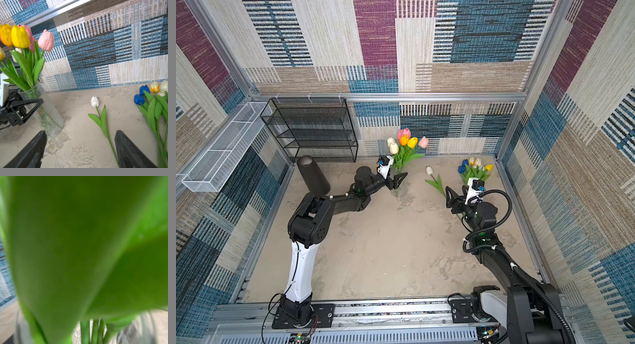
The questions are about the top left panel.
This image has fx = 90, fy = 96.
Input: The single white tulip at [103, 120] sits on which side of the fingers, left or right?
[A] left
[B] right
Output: B
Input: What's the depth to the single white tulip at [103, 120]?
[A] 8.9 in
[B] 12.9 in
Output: B
